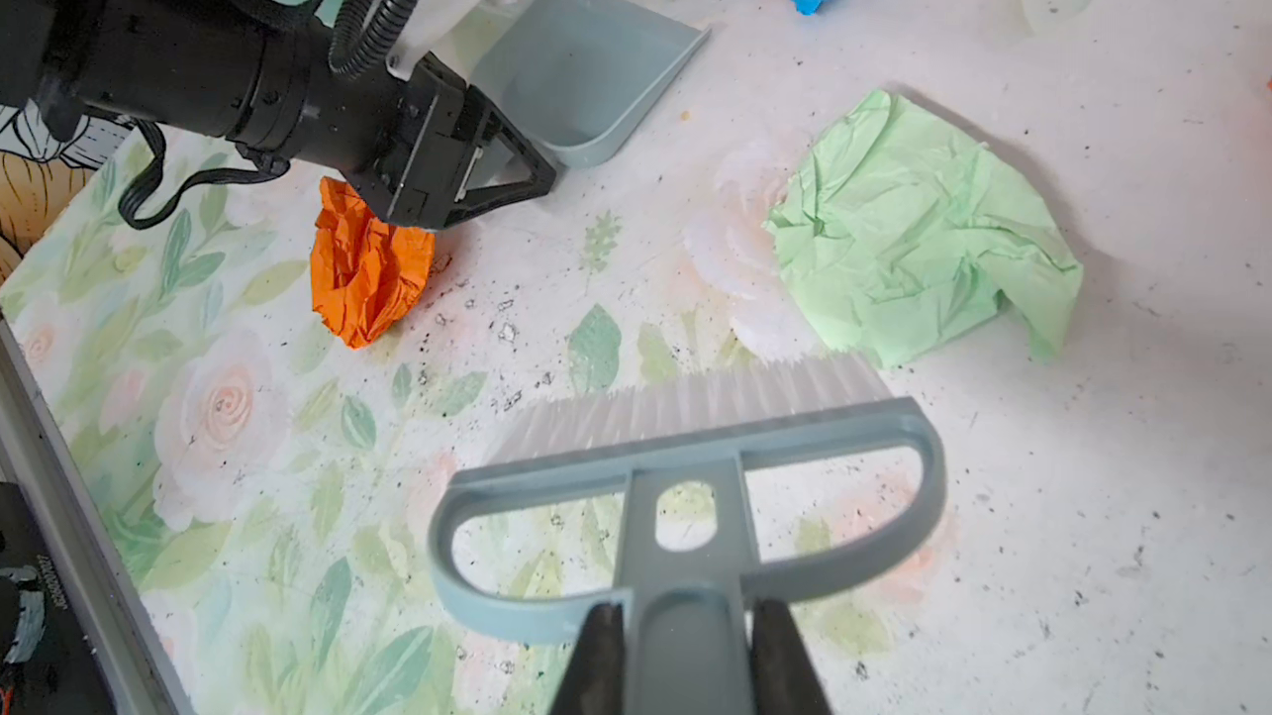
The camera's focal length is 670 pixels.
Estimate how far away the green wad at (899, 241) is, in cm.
28.4
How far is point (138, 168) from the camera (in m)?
0.54
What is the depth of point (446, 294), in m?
0.39
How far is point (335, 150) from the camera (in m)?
0.29
